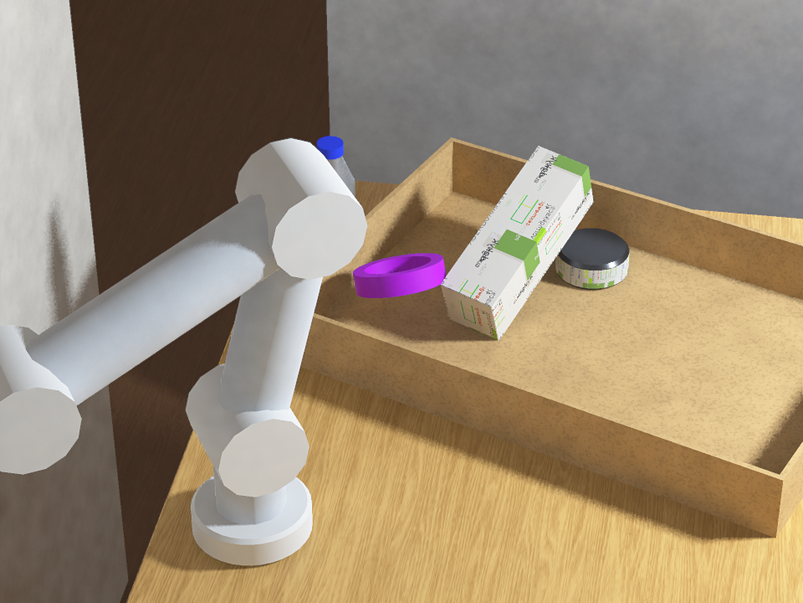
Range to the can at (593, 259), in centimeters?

256

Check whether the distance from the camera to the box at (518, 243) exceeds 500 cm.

no

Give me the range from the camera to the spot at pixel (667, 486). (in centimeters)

227

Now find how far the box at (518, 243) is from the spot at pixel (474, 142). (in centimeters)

60

